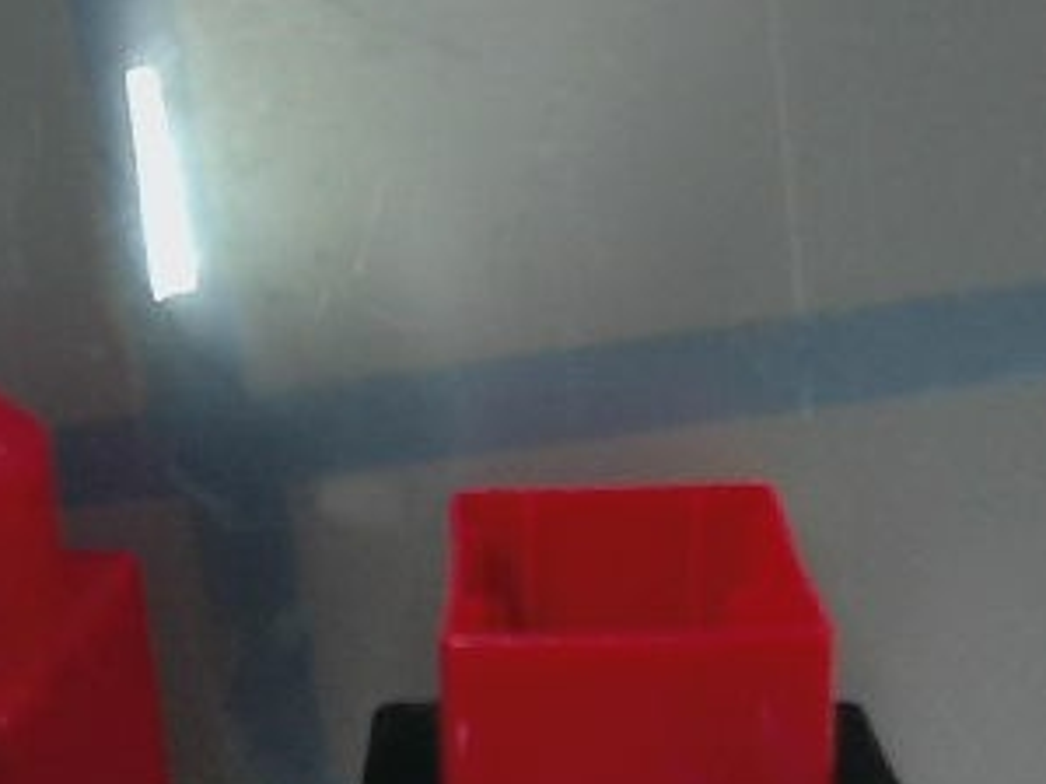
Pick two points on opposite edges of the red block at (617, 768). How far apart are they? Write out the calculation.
Physical span ≈ 3.2 cm
Edge pixels: (439, 768), (837, 768)
Span in pixels = 837 − 439 = 398 px
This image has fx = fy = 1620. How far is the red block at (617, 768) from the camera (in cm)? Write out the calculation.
Depth = focal length × physical span / span in pixels = 1620 × 3.2 / 398 = 13.0 cm
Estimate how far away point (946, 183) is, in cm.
15.9
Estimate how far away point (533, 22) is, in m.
0.155
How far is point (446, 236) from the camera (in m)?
0.160
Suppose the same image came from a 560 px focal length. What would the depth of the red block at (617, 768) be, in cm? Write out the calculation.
Depth = focal length × physical span / span in pixels = 560 × 3.2 / 398 = 4.5 cm
